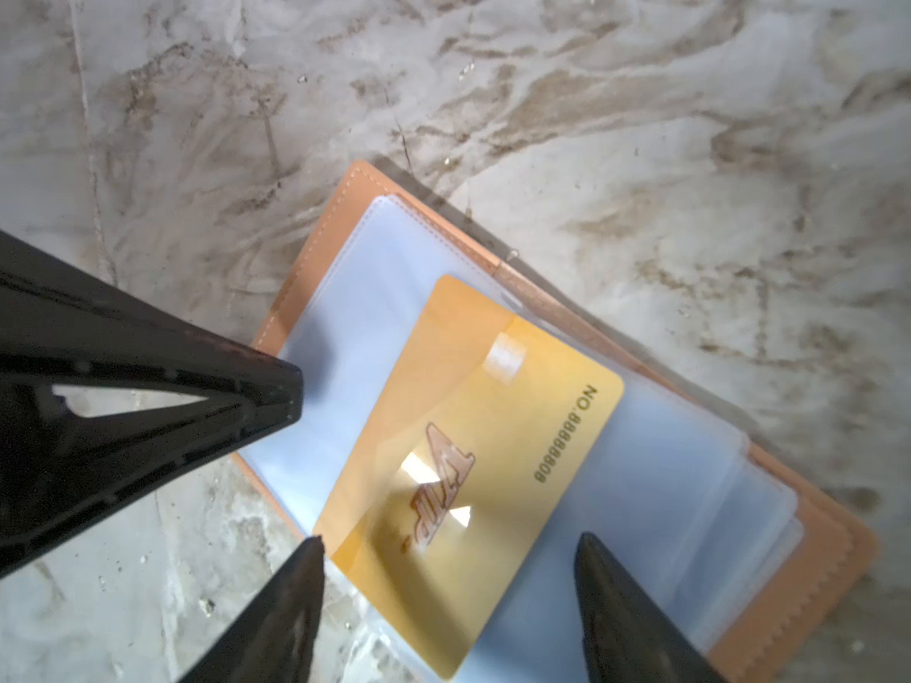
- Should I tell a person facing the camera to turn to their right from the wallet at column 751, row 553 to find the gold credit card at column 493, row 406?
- Yes
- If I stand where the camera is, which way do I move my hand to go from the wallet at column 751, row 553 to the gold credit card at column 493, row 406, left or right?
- Left
